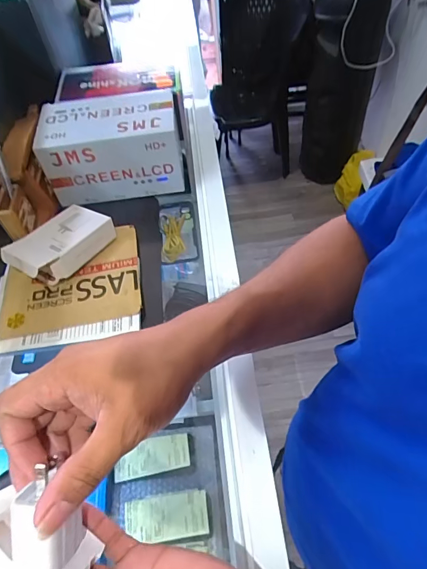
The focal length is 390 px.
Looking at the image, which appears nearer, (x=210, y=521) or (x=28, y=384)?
(x=28, y=384)

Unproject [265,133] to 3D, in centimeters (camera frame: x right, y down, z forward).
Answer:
(29.0, -85.4, 219.6)

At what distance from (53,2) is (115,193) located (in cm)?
28.4

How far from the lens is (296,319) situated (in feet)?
1.123

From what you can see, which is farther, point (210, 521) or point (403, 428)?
point (210, 521)

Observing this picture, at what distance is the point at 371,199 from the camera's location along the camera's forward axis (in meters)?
0.362

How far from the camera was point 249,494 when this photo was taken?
0.326m

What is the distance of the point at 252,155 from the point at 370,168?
2.721ft

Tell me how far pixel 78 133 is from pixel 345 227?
0.330 metres

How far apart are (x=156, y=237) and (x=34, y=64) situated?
28.5 centimetres

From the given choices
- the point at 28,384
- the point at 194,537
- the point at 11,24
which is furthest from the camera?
the point at 194,537

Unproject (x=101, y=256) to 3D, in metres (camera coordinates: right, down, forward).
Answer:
(-0.134, -0.033, 0.465)

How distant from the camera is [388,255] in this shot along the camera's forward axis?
265mm

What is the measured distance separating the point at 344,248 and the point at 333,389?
13.0 cm

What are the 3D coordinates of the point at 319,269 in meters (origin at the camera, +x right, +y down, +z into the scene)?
(0.094, -0.013, 0.349)

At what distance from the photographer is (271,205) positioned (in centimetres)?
205.9

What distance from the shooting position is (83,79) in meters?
0.537

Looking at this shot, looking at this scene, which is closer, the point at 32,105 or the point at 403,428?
the point at 403,428

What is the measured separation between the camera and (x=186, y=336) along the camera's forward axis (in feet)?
0.852

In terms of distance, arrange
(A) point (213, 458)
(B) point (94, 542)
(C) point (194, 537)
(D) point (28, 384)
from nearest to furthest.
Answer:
1. (D) point (28, 384)
2. (B) point (94, 542)
3. (C) point (194, 537)
4. (A) point (213, 458)

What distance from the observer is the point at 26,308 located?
0.430 meters

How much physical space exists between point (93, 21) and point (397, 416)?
28.51 inches

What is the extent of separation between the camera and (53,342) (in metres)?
0.406
